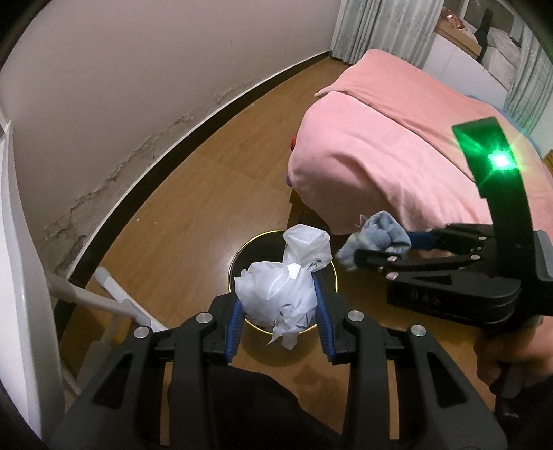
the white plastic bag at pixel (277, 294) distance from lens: 11 centimetres
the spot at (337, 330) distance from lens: 7 centimetres
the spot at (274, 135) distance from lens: 105 centimetres
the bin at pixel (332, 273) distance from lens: 46 centimetres
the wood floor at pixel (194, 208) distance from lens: 78 centimetres
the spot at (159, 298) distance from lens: 60 centimetres
